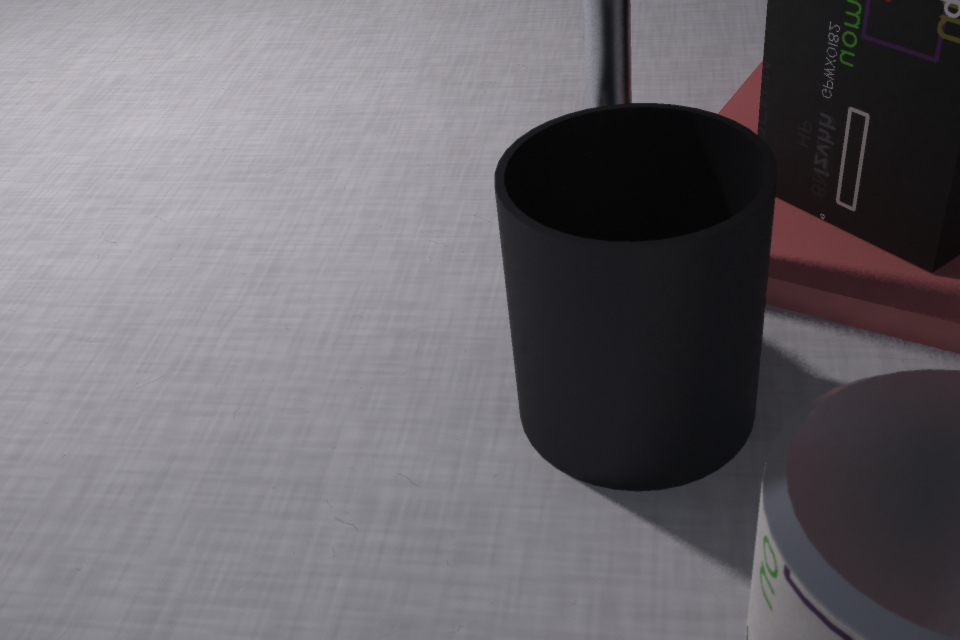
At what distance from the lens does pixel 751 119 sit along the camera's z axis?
49.0 centimetres

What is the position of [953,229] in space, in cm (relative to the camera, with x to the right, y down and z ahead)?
(17.7, -3.4, 37.6)

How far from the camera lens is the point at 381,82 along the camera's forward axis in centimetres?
59.8

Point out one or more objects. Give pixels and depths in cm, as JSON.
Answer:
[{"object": "mug", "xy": [640, 315], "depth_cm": 28.6}]

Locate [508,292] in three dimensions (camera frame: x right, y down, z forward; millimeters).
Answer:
(9, -9, 321)

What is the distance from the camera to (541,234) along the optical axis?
0.926 ft

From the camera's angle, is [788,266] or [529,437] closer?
[529,437]

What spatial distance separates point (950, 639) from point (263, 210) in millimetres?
398

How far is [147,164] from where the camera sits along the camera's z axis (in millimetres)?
549

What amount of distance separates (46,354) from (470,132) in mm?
241

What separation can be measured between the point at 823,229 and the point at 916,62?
0.276ft

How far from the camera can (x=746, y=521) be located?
318 millimetres

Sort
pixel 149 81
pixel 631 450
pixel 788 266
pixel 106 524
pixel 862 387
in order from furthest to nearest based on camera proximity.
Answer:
pixel 149 81 > pixel 788 266 > pixel 106 524 > pixel 631 450 > pixel 862 387

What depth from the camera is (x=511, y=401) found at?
1.222 feet

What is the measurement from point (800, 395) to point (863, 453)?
0.173 meters

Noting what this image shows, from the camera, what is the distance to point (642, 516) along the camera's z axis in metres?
0.324

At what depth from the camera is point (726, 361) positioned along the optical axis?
306mm

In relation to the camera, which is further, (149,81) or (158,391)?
(149,81)
